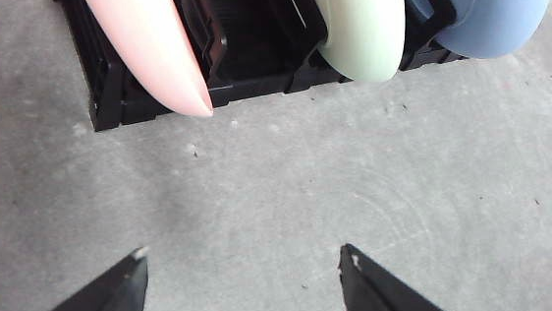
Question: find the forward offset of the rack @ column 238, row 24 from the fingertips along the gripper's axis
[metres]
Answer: In the pointing direction, the distance still to close between the jaws and the rack @ column 238, row 24 is 0.284m.

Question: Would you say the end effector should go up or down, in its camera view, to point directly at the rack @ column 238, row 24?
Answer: For pointing at the rack @ column 238, row 24, the required shift in the wrist image is up.

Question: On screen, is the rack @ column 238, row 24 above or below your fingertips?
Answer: In the photo, the rack @ column 238, row 24 is above the fingertips.

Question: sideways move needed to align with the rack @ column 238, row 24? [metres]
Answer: The lateral shift required before the jaws line up with the rack @ column 238, row 24 is 0.007m left.

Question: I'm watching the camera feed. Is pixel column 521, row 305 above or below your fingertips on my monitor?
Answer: In the 2D image, pixel column 521, row 305 is below the fingertips.

